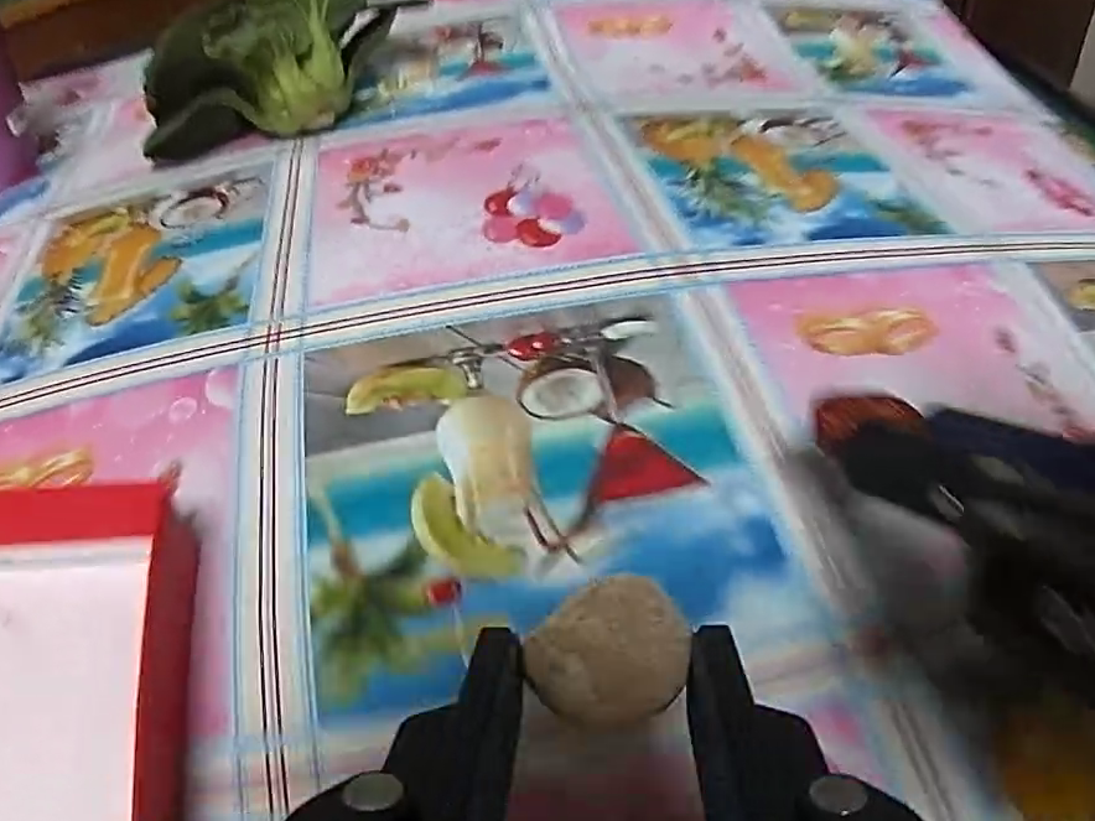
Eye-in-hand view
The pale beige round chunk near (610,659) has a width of 0.025 m.
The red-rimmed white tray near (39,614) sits 0.163 m from the camera.
